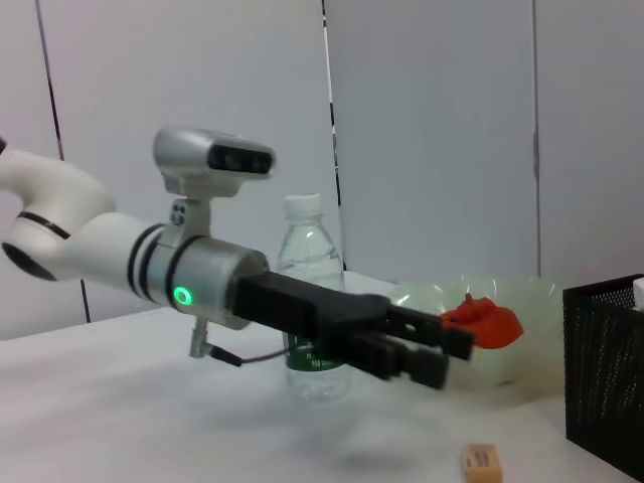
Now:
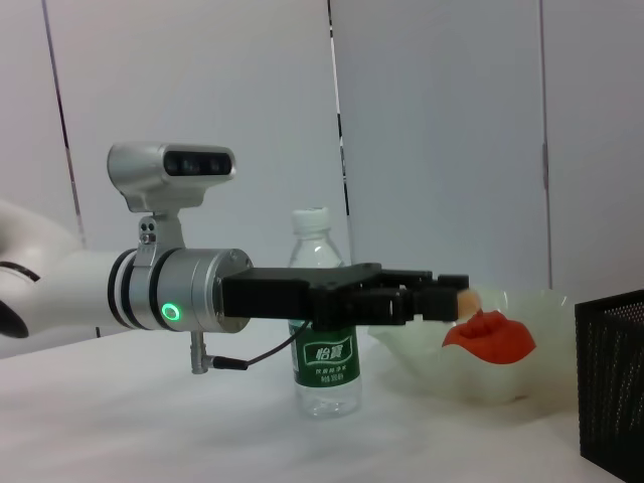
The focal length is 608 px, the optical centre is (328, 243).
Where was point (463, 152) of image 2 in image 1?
[454, 140]
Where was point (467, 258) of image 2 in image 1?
[457, 246]
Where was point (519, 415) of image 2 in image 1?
[507, 399]
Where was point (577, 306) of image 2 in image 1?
[565, 291]
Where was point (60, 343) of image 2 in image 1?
[50, 328]
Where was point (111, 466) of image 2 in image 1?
[101, 448]
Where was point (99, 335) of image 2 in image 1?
[89, 316]
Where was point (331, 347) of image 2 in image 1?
hidden
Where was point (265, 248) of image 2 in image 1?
[256, 234]
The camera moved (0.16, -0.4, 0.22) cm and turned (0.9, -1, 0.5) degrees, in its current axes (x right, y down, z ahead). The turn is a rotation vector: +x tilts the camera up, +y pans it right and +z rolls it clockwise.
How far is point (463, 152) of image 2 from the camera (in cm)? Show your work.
Match in image 1: (454, 140)
Lens distortion: small
With the camera's turn undone = (454, 140) rotated by (-0.9, 1, -0.5) degrees = (464, 148)
Shift in y = 148 - 152 = -4 px, too small to triangulate
Depth ≈ 74.5 cm
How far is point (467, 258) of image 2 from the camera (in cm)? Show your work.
Match in image 1: (457, 246)
Lens distortion: small
With the camera's turn undone = (457, 246) rotated by (-0.9, 1, -0.5) degrees = (468, 254)
Shift in y = 254 - 258 = -4 px, too small to triangulate
Depth ≈ 77.2 cm
